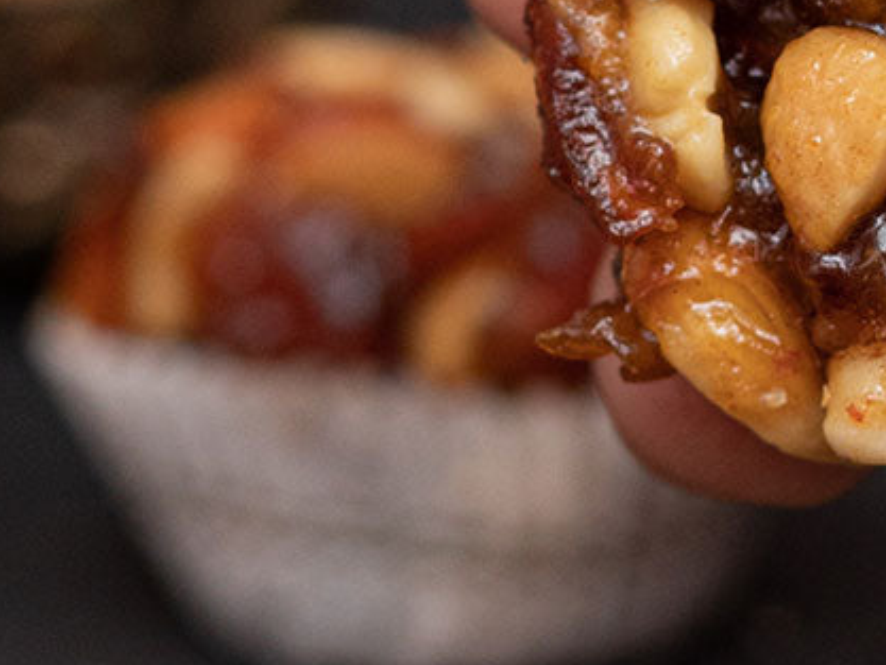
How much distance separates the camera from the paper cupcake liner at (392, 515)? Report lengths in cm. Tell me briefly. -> The paper cupcake liner at (392, 515) is at a depth of 27.8 cm.
